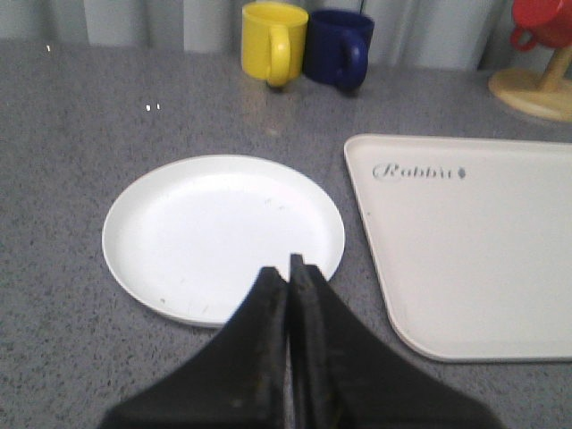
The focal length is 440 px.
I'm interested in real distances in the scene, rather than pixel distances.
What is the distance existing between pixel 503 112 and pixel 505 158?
0.411 feet

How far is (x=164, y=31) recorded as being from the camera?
667 millimetres

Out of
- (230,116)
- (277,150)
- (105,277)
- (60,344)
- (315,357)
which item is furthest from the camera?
(230,116)

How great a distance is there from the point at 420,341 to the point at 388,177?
0.18 m

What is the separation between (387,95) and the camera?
1.945 feet

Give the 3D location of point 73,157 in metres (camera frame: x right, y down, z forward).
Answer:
(-0.205, -0.036, 0.425)

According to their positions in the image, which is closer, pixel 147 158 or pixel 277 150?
pixel 147 158

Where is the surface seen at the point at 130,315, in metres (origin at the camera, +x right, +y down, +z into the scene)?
(-0.105, 0.081, 0.296)

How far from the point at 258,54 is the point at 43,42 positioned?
1.040ft

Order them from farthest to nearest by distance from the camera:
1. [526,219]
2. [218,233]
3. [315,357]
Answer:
[526,219] > [218,233] > [315,357]

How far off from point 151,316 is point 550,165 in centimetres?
43.6

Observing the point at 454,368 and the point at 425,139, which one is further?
the point at 425,139

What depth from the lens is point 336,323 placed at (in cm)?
8.6

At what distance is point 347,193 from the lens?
1.376 feet

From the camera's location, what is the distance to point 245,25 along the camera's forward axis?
575 millimetres

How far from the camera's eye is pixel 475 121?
55.2cm

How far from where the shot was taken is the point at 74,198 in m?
0.38

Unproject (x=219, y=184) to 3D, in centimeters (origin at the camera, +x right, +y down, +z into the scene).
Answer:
(-6.3, -0.9, 40.7)

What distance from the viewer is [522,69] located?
2.247ft

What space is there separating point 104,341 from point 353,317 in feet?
0.79

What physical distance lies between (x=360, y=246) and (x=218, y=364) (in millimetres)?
304

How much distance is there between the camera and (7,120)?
46.5 centimetres

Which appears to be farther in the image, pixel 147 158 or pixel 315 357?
pixel 147 158
